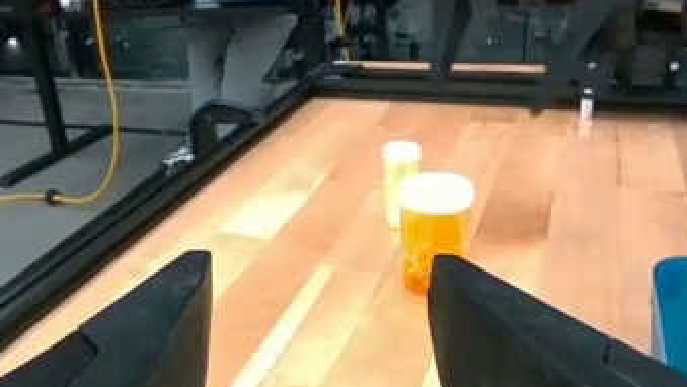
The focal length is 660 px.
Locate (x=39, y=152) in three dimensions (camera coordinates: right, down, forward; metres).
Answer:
(-1.537, -0.203, 3.152)

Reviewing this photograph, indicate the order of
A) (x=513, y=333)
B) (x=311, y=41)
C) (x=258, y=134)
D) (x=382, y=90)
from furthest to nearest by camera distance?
(x=311, y=41)
(x=382, y=90)
(x=258, y=134)
(x=513, y=333)

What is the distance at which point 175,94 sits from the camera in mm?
3911

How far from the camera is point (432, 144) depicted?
2.126ft

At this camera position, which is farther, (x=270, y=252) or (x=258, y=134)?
(x=258, y=134)

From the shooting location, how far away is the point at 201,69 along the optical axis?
267.1 cm

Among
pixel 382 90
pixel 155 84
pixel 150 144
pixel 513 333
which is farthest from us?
pixel 155 84

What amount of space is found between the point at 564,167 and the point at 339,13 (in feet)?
6.886

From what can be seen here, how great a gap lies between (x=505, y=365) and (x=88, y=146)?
3368mm

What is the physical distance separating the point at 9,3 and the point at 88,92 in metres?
1.596

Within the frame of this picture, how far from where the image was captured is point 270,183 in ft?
1.910

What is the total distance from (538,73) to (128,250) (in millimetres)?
542

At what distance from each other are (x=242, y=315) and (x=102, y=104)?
3.620 m

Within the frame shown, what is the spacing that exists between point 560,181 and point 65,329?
0.399 meters

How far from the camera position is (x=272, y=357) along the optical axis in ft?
1.192

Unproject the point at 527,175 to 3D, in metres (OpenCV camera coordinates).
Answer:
(0.153, -0.016, 0.573)

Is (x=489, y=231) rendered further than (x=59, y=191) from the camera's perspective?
No

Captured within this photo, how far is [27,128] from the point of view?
3486 millimetres

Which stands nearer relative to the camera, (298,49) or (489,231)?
(489,231)

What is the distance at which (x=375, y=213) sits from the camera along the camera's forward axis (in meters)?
0.520

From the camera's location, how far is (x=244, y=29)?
2.519m

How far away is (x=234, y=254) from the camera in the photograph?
0.469m

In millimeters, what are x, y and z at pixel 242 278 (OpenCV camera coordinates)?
(-69, 57, 439)
